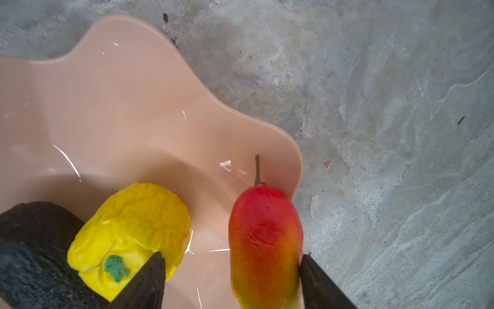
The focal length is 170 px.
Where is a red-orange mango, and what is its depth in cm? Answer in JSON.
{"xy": [264, 241], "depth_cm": 8.8}
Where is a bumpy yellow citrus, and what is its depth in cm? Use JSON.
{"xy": [134, 227], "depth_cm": 10.3}
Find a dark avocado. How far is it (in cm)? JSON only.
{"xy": [35, 254], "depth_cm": 10.5}
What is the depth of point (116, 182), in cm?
13.9
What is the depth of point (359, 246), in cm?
20.1
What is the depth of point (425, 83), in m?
0.18
